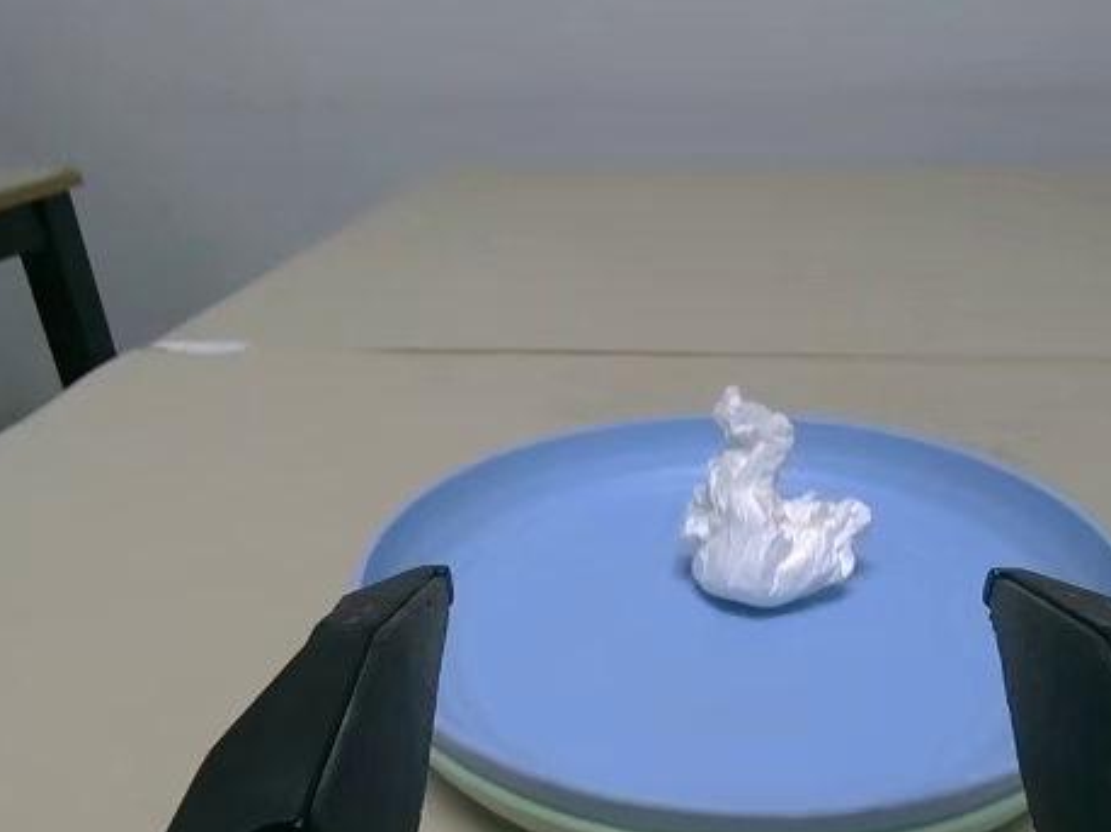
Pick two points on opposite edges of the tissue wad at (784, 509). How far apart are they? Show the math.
True span ≈ 4.7 cm
Endpoints: (701, 485), (859, 531)
Apparent span = sqrt((859 - 701)^2 + (531 - 485)^2) = 165 px
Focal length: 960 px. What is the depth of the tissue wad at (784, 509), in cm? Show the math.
Depth = focal length * true span / apparent span = 960 * 4.7 / 165 = 27.3 cm
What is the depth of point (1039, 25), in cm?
105.7
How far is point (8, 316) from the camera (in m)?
1.72
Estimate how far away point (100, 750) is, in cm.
23.3
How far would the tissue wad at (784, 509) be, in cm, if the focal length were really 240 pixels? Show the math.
Depth = focal length * true span / apparent span = 240 * 4.7 / 165 = 6.8 cm
